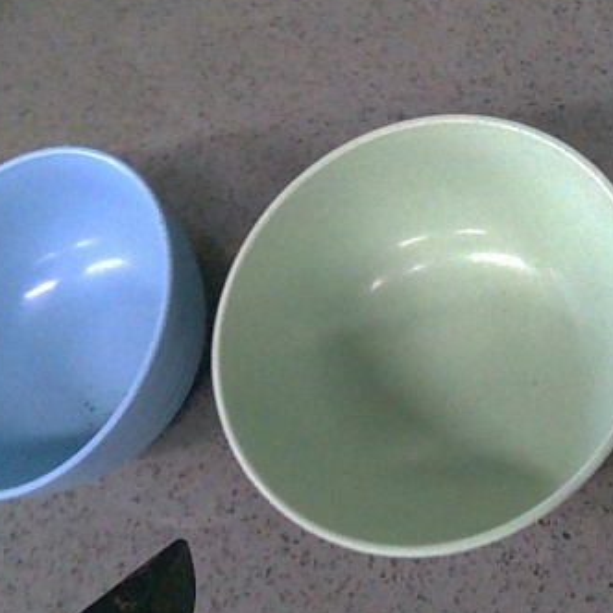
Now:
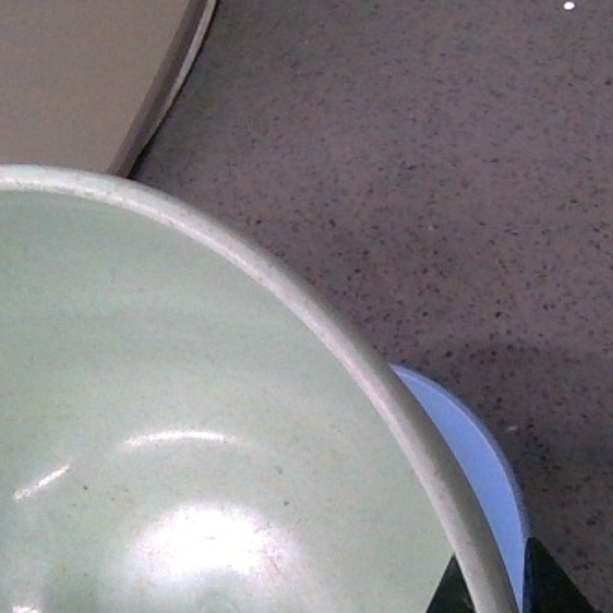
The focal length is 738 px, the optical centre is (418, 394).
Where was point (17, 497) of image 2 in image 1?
out of view
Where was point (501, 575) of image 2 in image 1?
on the gripper
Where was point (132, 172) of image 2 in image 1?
out of view
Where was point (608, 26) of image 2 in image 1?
out of view
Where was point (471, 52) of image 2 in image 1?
out of view
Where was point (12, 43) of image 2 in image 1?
out of view
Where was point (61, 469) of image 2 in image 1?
out of view
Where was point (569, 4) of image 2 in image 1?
out of view
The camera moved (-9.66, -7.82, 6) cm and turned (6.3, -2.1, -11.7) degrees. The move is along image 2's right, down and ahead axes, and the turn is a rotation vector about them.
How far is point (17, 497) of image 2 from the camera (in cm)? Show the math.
In image 1: out of view, so can't triangulate
Depth: about 14.7 cm
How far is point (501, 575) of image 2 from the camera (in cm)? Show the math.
In image 1: it moves with the camera, so can't triangulate
Depth: about 7.9 cm
